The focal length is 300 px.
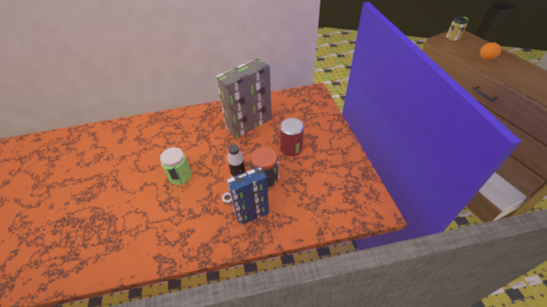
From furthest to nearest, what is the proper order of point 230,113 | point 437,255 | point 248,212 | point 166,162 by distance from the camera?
point 230,113, point 166,162, point 248,212, point 437,255

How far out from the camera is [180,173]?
88.9 centimetres

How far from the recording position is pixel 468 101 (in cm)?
69.9

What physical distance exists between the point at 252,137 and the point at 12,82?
0.942 m

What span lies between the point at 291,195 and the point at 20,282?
74.7 cm

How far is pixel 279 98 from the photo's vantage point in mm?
1199

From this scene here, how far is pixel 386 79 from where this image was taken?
1.009 m

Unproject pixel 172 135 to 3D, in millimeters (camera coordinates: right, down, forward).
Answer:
(-369, -65, 1075)

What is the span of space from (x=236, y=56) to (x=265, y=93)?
1.091 feet

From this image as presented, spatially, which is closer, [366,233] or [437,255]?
[437,255]

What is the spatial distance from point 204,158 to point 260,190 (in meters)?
0.326

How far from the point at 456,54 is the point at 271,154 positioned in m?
1.189

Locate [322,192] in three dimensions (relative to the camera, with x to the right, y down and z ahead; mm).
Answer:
(144, 116, 898)

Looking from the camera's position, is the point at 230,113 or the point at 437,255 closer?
the point at 437,255

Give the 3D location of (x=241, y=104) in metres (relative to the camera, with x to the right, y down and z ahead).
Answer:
(-0.104, -0.160, 0.973)

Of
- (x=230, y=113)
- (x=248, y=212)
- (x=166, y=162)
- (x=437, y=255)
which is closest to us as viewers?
(x=437, y=255)

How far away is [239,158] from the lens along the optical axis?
34.29 inches

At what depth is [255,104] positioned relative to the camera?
3.335 ft

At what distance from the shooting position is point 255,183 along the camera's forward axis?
72.3 cm

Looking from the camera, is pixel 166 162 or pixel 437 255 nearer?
pixel 437 255

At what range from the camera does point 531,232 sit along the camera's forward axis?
346mm

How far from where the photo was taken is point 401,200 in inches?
41.48

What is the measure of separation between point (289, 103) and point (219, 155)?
36.2 centimetres
